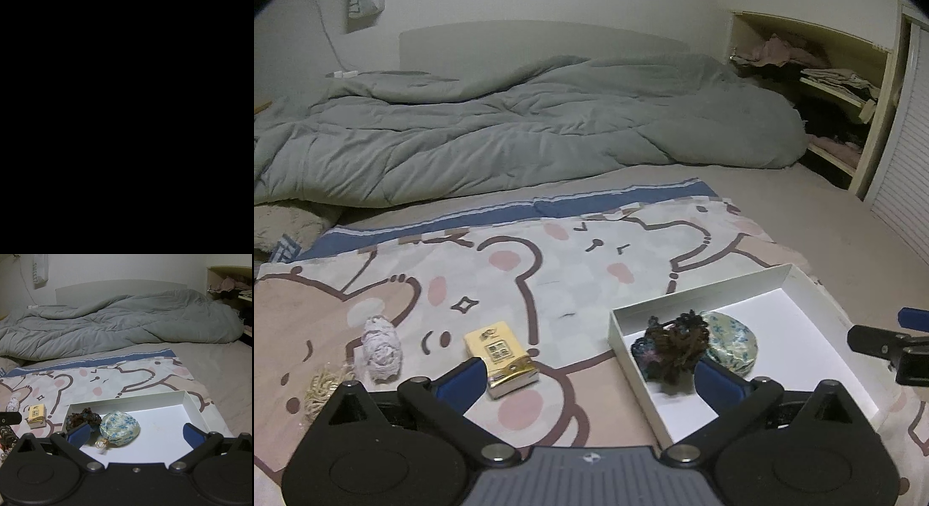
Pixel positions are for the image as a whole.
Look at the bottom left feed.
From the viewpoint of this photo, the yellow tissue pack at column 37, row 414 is 14.0 inches away.
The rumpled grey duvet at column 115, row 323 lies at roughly 30.4 inches from the camera.
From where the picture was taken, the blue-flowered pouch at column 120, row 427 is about 12.2 inches away.
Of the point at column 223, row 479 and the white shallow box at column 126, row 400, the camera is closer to the point at column 223, row 479.
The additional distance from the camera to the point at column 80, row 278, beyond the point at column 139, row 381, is 18.1 inches.
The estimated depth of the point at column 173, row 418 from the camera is 13.7 inches.
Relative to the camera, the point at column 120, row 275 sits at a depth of 38.7 inches.
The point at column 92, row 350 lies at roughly 29.1 inches from the camera.
